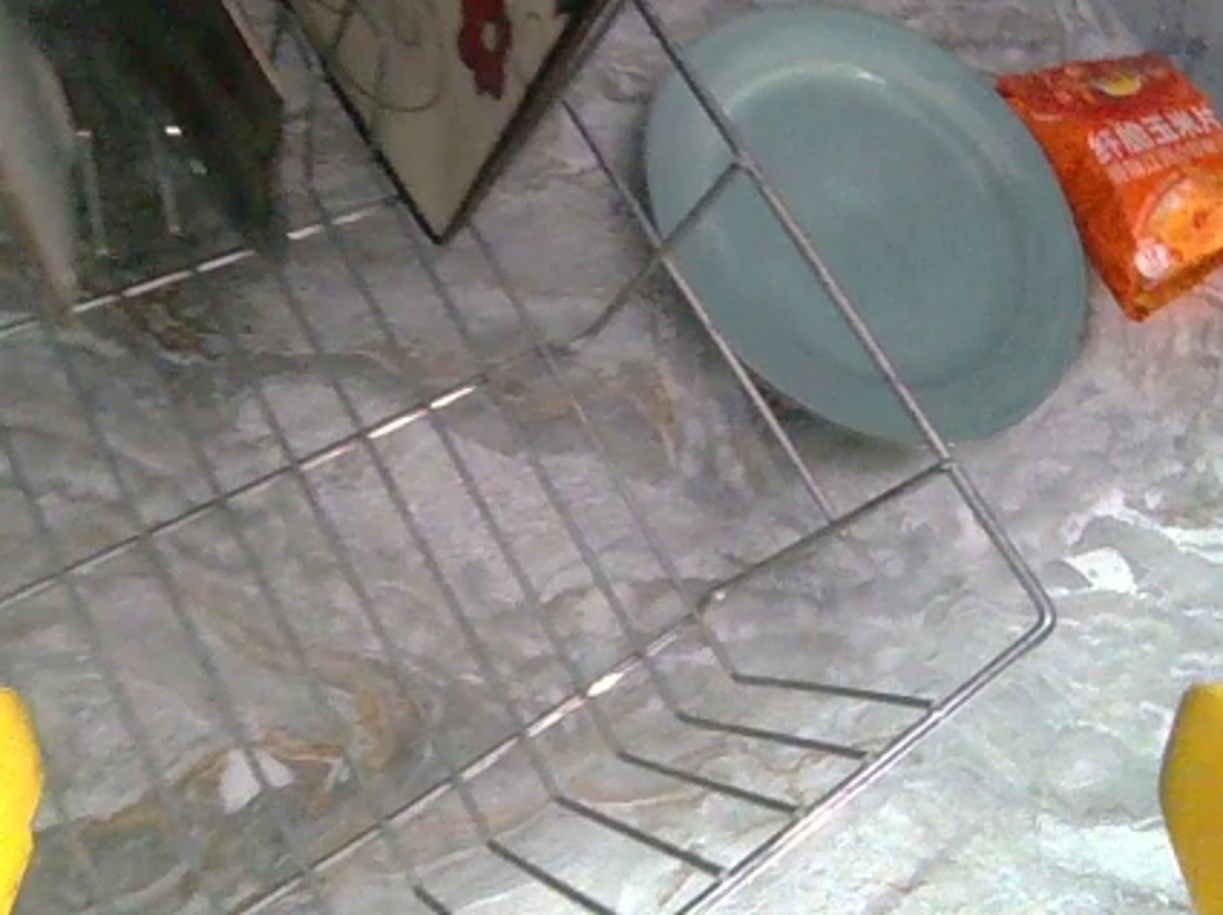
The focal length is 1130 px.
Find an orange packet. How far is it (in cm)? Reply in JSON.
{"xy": [1166, 202], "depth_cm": 53.9}
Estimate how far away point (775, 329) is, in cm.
48.3
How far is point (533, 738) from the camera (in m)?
0.387
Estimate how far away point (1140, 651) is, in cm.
48.3
